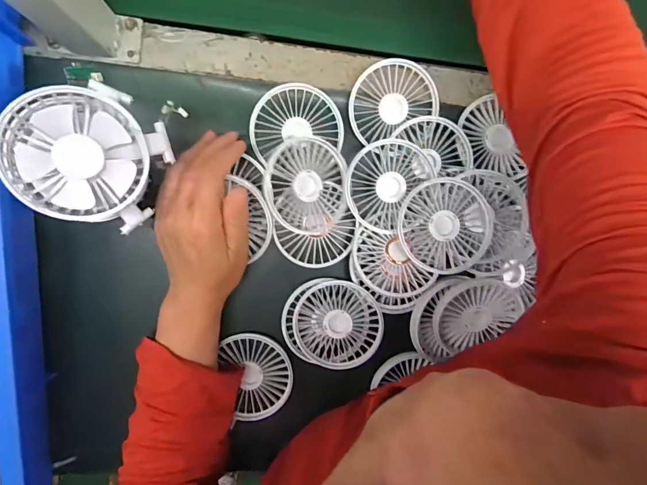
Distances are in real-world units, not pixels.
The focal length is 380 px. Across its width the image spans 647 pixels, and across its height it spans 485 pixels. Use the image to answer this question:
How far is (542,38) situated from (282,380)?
1.225ft

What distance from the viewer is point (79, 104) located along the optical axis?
282 mm

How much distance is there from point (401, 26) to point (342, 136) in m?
0.135

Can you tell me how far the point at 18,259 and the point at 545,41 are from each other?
44.0cm

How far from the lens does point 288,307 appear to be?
389mm

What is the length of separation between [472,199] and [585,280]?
0.528ft

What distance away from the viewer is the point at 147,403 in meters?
0.337

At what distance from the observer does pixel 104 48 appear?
32.6 cm

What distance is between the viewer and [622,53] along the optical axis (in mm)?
253

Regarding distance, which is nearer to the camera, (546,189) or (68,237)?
(546,189)

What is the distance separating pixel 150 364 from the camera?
1.129 feet

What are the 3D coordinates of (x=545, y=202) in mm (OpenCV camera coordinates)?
(161, -29, 276)

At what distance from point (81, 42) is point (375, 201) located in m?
0.285

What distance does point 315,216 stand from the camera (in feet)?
1.204

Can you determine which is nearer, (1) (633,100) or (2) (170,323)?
(1) (633,100)

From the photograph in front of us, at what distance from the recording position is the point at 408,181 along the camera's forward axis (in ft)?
1.265

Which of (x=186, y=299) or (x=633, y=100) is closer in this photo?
(x=633, y=100)

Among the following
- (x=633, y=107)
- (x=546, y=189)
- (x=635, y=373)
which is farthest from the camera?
(x=546, y=189)

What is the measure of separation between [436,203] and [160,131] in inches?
9.81

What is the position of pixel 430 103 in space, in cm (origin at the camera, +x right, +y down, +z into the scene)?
(10.8, -14.1, 38.6)

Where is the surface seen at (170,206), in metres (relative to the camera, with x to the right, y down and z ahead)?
(-0.125, -0.029, 0.313)

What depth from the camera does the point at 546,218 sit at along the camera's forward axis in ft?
0.909

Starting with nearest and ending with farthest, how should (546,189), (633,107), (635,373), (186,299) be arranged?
1. (635,373)
2. (633,107)
3. (546,189)
4. (186,299)
